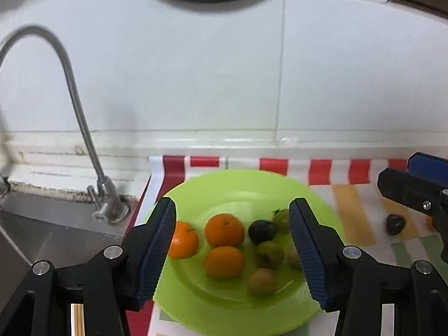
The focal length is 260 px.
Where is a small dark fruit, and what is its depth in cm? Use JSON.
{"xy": [395, 224], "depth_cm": 25.1}
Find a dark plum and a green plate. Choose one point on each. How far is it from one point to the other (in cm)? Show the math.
Dark plum: pixel (263, 230), depth ≈ 24.9 cm
Green plate: pixel (235, 318), depth ≈ 18.2 cm
Difference in the image plane ≈ 6.7 cm
Depth difference = 24.9 - 18.2 = 6.7 cm
Straight-line distance = √(difference in the image plane² + depth difference²) = √(6.7² + 6.7²) = 9.5 cm
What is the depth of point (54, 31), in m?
0.272
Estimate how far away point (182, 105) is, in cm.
33.5
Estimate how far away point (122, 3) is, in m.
0.259
